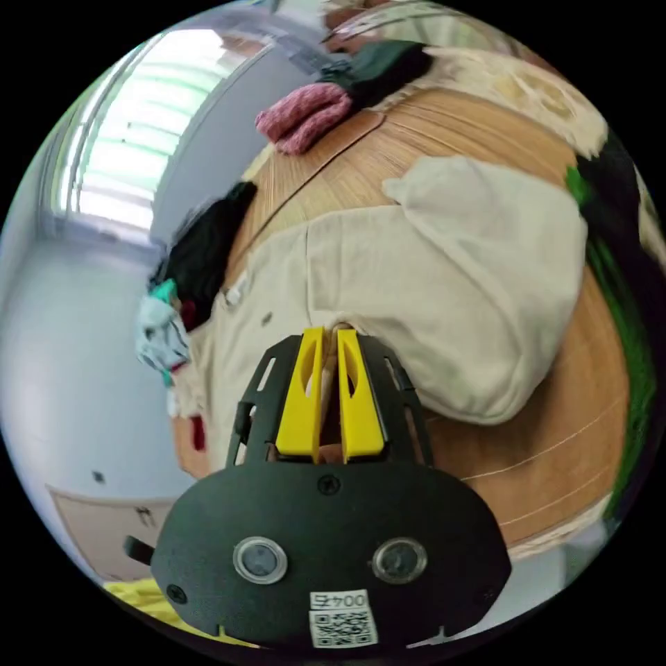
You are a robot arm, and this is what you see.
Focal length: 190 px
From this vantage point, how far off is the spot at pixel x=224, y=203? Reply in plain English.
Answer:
Roughly 63.8 centimetres.
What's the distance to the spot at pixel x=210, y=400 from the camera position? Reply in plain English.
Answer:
54.5 centimetres from the camera.
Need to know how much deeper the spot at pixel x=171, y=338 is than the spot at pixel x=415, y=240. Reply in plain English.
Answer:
Roughly 44.2 centimetres farther from the camera.
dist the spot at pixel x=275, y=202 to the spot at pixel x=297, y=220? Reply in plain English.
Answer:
Looks like 21.2 centimetres.
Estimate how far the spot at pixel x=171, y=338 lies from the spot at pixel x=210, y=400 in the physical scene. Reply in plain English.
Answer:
Best guess: 35.8 centimetres.
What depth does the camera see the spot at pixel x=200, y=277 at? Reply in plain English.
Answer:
Somewhere near 66.2 centimetres.
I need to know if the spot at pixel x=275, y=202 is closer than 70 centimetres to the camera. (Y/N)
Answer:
Y.
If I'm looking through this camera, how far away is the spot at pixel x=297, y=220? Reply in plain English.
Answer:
Estimated at 39.9 centimetres.
